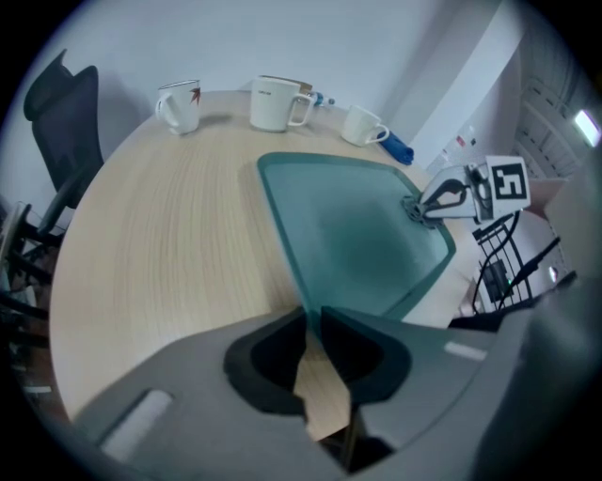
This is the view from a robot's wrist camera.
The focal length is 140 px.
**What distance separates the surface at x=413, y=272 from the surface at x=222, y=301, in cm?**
approximately 21.9 cm

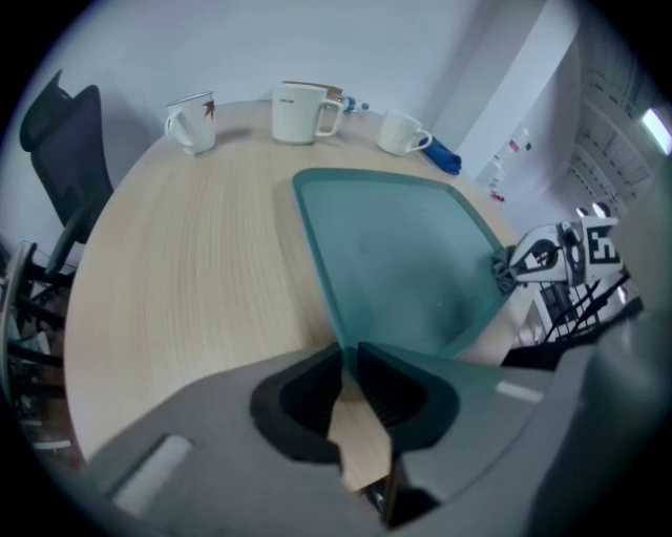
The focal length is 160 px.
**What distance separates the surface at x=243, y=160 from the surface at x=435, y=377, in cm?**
approximately 30.5 cm

